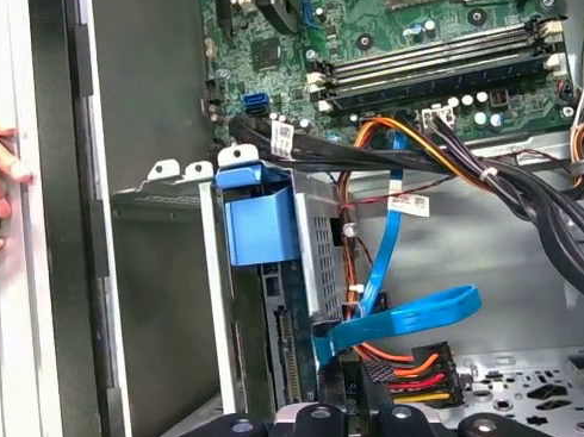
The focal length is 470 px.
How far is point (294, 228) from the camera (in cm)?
19.9
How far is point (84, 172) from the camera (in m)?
0.20
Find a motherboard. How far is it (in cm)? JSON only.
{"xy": [347, 16], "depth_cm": 33.3}
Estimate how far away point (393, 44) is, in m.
0.32
